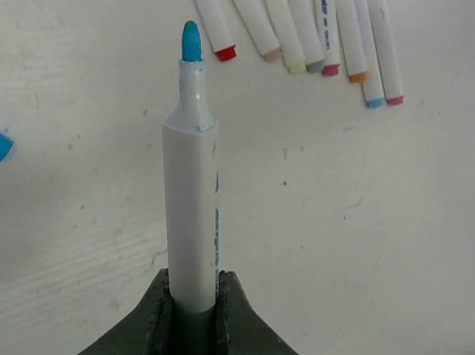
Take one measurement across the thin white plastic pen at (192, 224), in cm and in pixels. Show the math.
True size ~ 1.1 cm
Endpoints: (165, 226), (217, 224)
Size in pixels = sqrt((217 - 165)**2 + (226 - 224)**2) = 52 px
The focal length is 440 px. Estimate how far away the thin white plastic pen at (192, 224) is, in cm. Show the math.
Distance from the camera = focal length * true size / size in pixels = 440 * 1.1 / 52 = 9.3 cm
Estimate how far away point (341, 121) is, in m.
0.32
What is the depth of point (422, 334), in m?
0.41
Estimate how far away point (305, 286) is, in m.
0.32
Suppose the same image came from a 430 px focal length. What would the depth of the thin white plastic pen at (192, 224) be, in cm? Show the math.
Distance from the camera = focal length * true size / size in pixels = 430 * 1.1 / 52 = 9.1 cm
